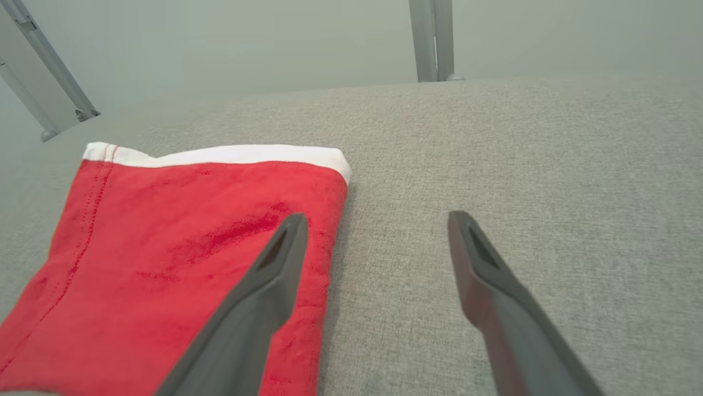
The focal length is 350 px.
(1) Would you say point 360,120 lies more than 10 cm from where the camera is?
Solution: Yes
(2) Give the 3D distance separating point 687,328 and point 454,346.
Solution: 9.7 cm
(3) From this vantage point, how far off is point 454,346?
Solution: 15.5 cm
(4) What's the distance between point 24,344 and point 360,120?
Solution: 26.9 cm
(5) Please identify which of point 636,52 and point 204,139 is nearest the camera.
Solution: Point 204,139
(6) Judging from the image, how far is point 204,139 from point 636,52?
Solution: 66.2 cm
(7) What distance is point 687,328 from the camera at?
Solution: 13.7 cm
(8) distance camera point 134,92
Solution: 94.9 cm
